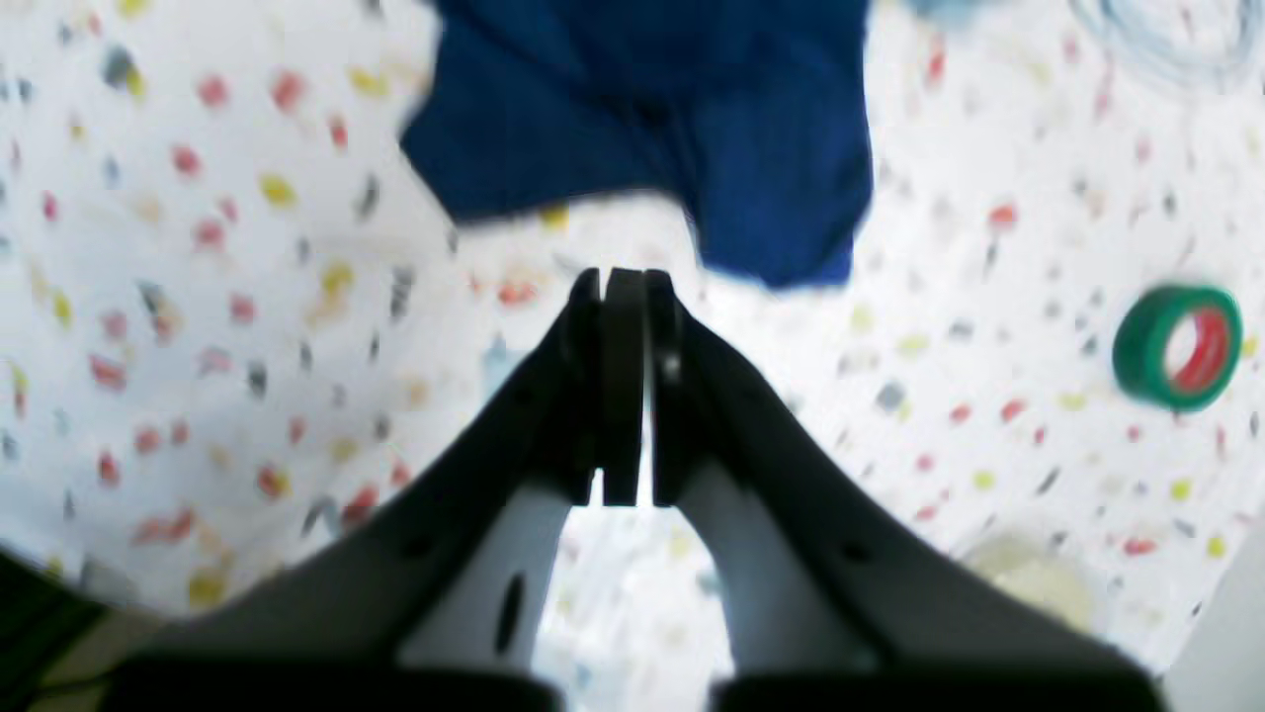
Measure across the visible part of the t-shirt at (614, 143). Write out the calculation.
Actual size ≈ 16.7 cm
Edges: (402, 143), (868, 143)
Apparent size = 868 − 402 = 466 px
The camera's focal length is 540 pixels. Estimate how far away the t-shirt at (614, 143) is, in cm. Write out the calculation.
Distance = focal length × actual size / apparent size = 540 × 16.7 / 466 = 19.4 cm
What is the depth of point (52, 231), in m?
0.19
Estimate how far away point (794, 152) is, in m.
0.19
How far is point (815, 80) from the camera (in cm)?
19.3
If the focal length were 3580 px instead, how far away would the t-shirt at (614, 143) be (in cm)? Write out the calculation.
Distance = focal length × actual size / apparent size = 3580 × 16.7 / 466 = 128.3 cm
